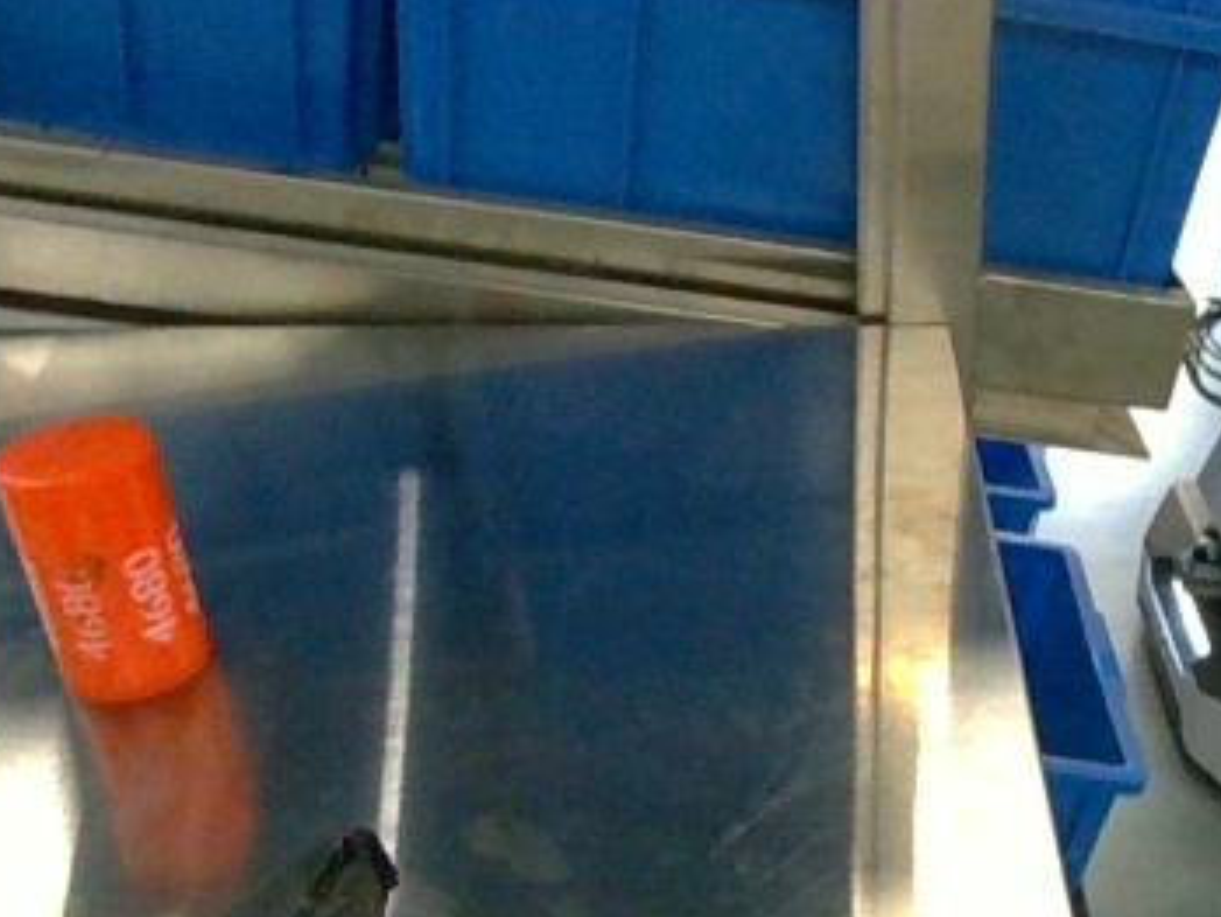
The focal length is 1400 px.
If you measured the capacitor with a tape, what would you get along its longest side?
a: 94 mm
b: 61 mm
a: 94 mm
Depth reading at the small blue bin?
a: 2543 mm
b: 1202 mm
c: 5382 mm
b: 1202 mm
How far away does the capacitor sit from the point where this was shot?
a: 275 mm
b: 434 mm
b: 434 mm
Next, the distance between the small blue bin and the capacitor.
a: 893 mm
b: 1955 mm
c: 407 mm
a: 893 mm
